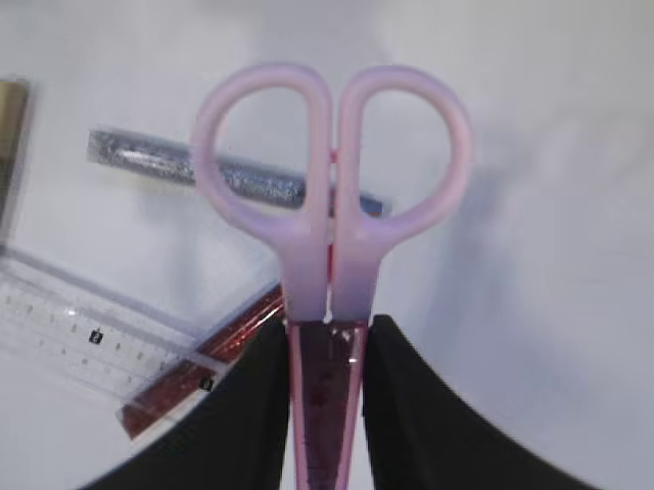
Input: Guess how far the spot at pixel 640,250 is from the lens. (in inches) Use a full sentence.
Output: The z-distance from the camera to the spot at pixel 640,250 is 8.8 inches.
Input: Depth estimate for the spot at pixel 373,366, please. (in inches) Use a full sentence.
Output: Looking through the camera, the spot at pixel 373,366 is about 4.0 inches away.
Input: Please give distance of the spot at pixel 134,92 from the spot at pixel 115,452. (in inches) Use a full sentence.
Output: The estimated distance from the spot at pixel 115,452 to the spot at pixel 134,92 is 6.4 inches.
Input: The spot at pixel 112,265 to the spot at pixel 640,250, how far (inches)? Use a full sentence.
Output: From the spot at pixel 112,265 to the spot at pixel 640,250 it is 9.2 inches.
